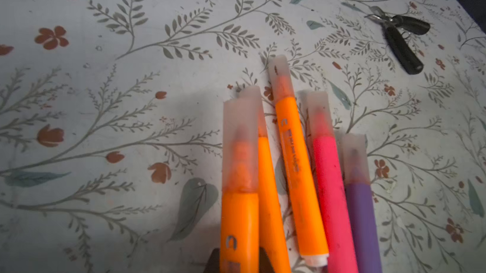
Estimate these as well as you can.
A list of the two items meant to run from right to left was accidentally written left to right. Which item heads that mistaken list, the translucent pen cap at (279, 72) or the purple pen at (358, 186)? The translucent pen cap.
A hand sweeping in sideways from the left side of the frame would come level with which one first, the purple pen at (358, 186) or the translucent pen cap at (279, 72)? The translucent pen cap.
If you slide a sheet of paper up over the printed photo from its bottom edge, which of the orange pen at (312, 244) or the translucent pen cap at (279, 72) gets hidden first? The orange pen.
